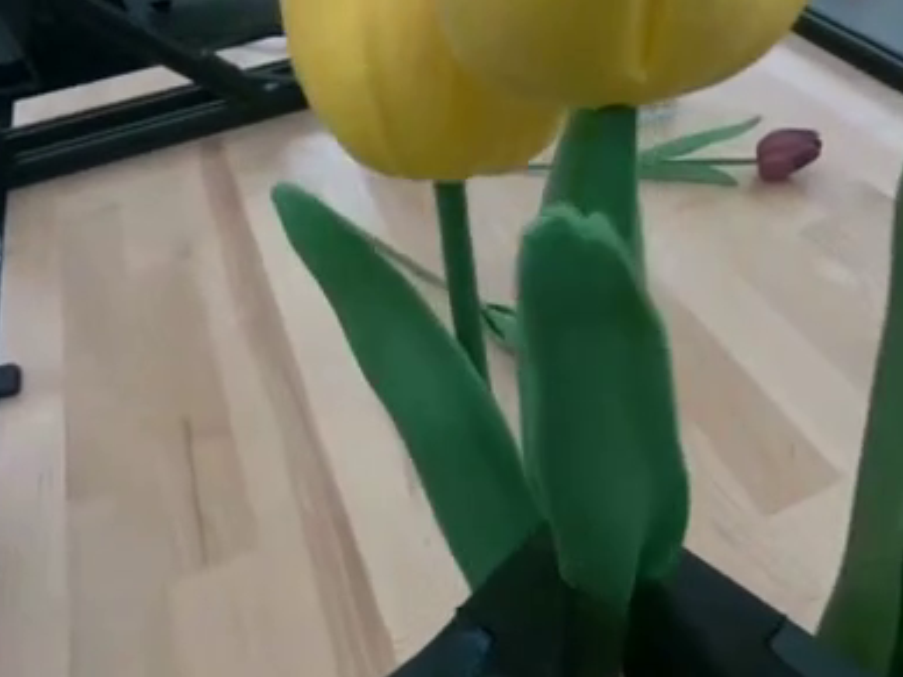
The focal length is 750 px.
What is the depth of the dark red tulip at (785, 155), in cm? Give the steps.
Actual size ≈ 4.4 cm
Opposite edges: (757, 155), (818, 155)
Apparent size = 818 - 757 = 61 px
Distance = focal length × actual size / apparent size = 750 × 4.4 / 61 = 54.1 cm
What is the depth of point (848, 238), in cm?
50.7
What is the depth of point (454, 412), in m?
0.106
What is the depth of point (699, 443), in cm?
40.2
